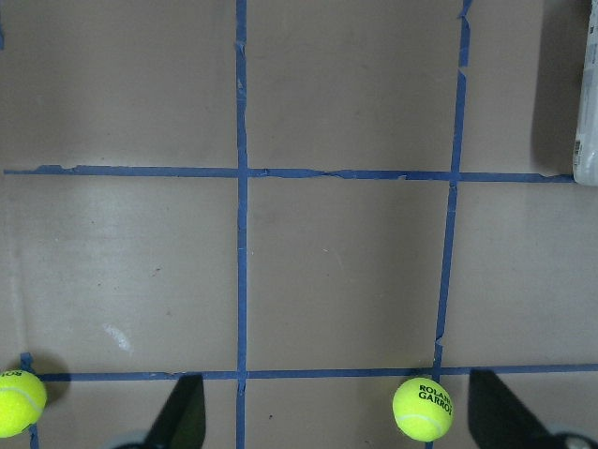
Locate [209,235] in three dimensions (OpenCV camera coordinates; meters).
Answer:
(-0.100, 0.013, 0.487)

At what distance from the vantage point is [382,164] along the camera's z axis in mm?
483

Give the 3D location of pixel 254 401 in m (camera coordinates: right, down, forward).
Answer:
(-0.054, 0.215, 0.528)

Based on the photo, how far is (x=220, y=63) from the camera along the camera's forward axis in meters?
0.453

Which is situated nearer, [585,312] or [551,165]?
[551,165]

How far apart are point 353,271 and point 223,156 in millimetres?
197

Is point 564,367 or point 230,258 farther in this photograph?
point 564,367

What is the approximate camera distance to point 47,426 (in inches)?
20.41

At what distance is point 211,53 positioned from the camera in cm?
45.1

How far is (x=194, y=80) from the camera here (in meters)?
0.455

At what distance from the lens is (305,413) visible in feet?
1.757

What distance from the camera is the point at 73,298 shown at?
491 mm

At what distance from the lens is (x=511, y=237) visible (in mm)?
509

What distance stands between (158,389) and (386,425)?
28.4 cm

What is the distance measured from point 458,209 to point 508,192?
0.061m

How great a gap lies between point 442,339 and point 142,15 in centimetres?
49.5

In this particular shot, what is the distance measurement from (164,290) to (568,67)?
518 millimetres

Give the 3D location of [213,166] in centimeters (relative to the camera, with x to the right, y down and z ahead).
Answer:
(-9.3, -6.3, 47.2)

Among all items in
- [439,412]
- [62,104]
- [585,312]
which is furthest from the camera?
[585,312]

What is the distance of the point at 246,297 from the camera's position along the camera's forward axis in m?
0.503

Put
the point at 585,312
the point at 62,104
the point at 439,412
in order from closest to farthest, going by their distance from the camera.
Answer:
the point at 62,104 → the point at 439,412 → the point at 585,312

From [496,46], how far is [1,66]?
0.519 meters
